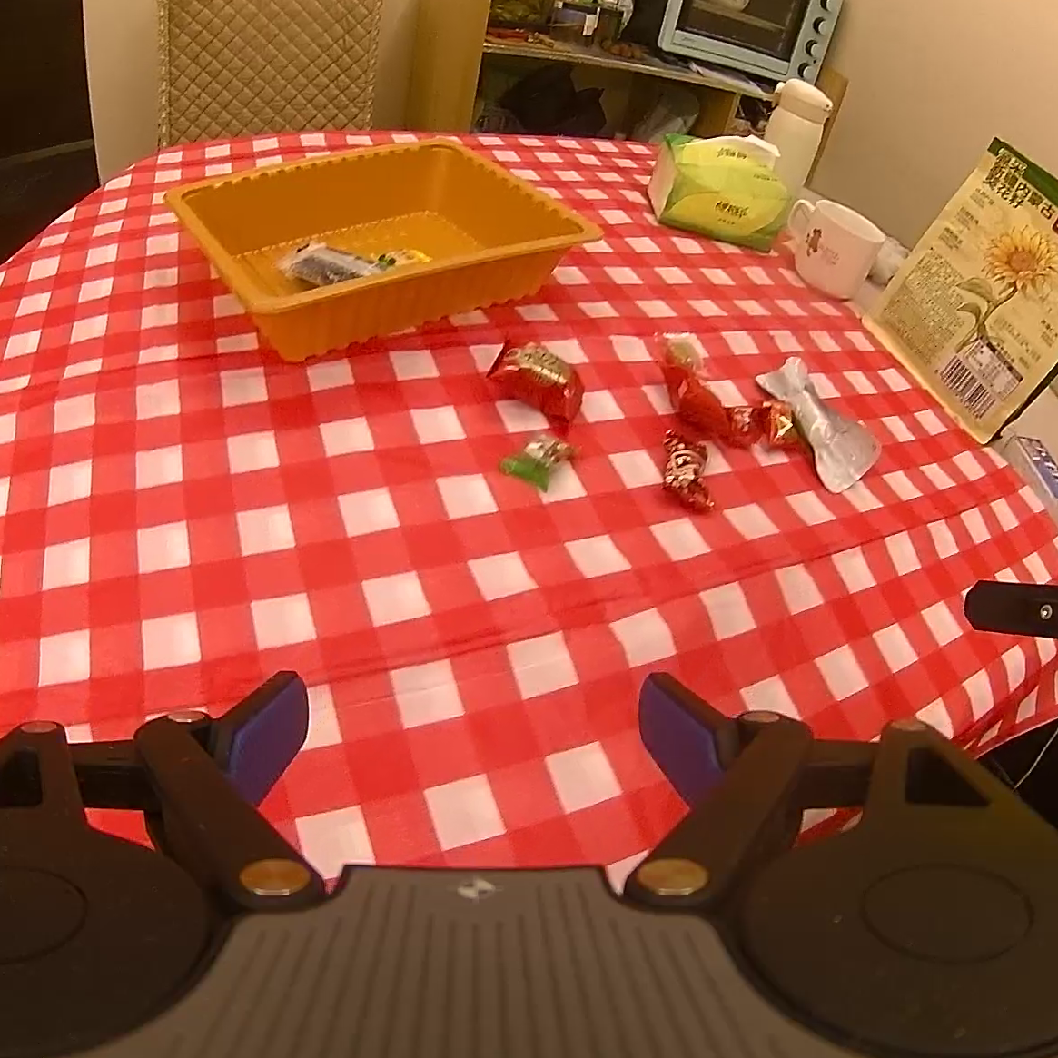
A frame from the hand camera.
Would moving the gripper leftward in the image take it from the red candy @ x=529, y=371 toward the green tissue pack @ x=716, y=187? Answer in JSON. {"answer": "no"}
If you sort the green tissue pack @ x=716, y=187 and the red candy @ x=529, y=371 by negative x ascending, which is at index 0, the red candy @ x=529, y=371 or the green tissue pack @ x=716, y=187? Answer in JSON. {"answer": "the green tissue pack"}
If the arm drove the camera straight at either of the green tissue pack @ x=716, y=187 or the red candy @ x=529, y=371 at the same speed, which would leave more time to stop before impact? Answer in JSON. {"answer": "the green tissue pack"}
Would a student be correct in claiming the camera is closer to the green tissue pack @ x=716, y=187 than to the red candy @ x=529, y=371? Answer in JSON. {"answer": "no"}
